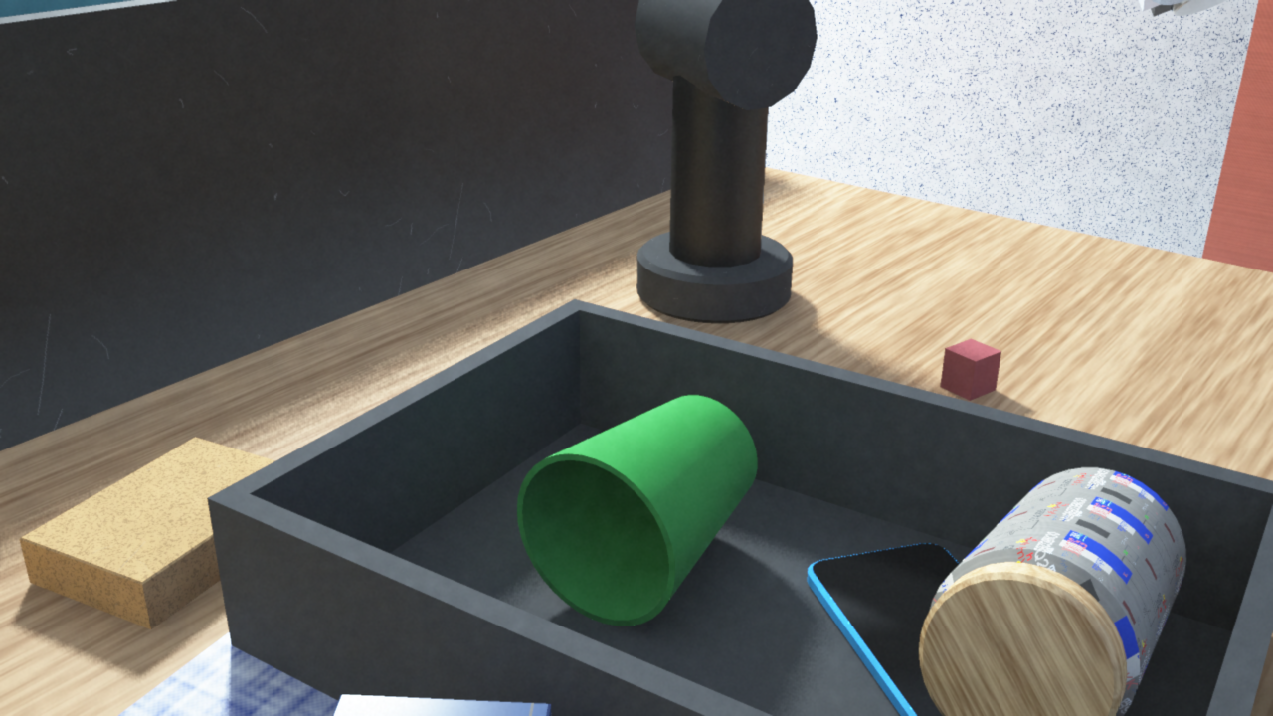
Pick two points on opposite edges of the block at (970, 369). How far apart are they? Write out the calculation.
Actual size ≈ 3.3 cm
Edges: (943, 365), (997, 373)
Apparent size = √((997 - 943)² + (373 - 365)²) = 55 px
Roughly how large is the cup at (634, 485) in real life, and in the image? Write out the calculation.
Actual size ≈ 11.4 cm
Edges: (557, 594), (699, 396)
Apparent size = √((699 - 557)² + (594 - 396)²) = 244 px
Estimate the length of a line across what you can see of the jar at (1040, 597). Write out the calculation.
Actual size ≈ 7.2 cm
Edges: (959, 563), (1155, 645)
Apparent size = √((1155 - 959)² + (645 - 563)²) = 212 px
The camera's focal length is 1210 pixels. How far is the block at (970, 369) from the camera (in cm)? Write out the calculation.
Depth = focal length × actual size / apparent size = 1210 × 3.3 / 55 = 72.6 cm
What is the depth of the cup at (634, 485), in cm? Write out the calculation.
Depth = focal length × actual size / apparent size = 1210 × 11.4 / 244 = 56.5 cm
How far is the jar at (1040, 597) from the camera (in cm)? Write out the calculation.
Depth = focal length × actual size / apparent size = 1210 × 7.2 / 212 = 41.1 cm
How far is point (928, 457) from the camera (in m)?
0.593
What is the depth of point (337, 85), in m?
0.912
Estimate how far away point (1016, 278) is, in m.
0.941
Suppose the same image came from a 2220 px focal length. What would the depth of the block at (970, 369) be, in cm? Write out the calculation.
Depth = focal length × actual size / apparent size = 2220 × 3.3 / 55 = 133.2 cm
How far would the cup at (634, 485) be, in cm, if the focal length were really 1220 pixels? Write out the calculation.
Depth = focal length × actual size / apparent size = 1220 × 11.4 / 244 = 57.0 cm
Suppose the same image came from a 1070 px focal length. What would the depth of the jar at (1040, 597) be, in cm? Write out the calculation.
Depth = focal length × actual size / apparent size = 1070 × 7.2 / 212 = 36.3 cm
